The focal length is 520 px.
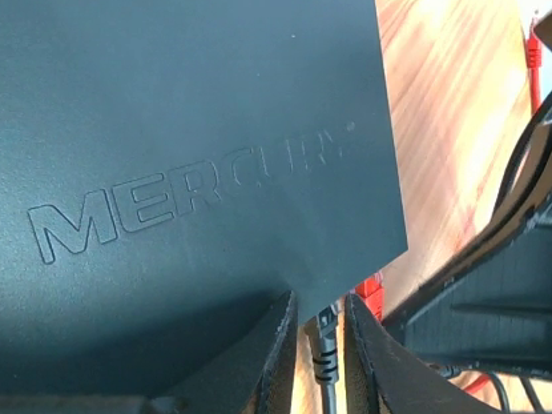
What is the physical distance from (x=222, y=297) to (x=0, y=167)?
0.195 ft

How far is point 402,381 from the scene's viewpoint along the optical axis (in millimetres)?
83

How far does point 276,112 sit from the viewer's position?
14.8cm

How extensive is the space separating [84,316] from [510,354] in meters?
0.159

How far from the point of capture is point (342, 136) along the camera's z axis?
0.171m

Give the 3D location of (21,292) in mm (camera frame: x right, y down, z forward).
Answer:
(-46, 16, 98)

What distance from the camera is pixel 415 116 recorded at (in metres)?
0.260

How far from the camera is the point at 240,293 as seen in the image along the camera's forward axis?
138 mm

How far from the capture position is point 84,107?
107 mm

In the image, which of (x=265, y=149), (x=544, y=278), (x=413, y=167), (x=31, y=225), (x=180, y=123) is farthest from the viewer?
(x=413, y=167)

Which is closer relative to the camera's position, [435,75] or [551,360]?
[551,360]

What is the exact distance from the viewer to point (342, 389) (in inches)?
8.12

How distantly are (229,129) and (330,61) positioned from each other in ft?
0.162

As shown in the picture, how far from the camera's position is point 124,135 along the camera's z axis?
114mm

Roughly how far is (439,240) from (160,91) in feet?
0.660

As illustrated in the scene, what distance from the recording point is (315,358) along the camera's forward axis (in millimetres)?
190

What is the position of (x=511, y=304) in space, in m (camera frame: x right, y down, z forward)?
(0.090, 0.037, 0.190)

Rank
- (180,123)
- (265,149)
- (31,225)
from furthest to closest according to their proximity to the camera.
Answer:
1. (265,149)
2. (180,123)
3. (31,225)

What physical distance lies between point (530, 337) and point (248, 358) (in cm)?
14.2

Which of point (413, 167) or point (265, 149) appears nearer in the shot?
point (265, 149)

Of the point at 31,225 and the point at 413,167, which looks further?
the point at 413,167

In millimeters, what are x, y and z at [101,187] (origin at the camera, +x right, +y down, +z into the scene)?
(-35, -4, 110)

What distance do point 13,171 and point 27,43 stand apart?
2.3cm
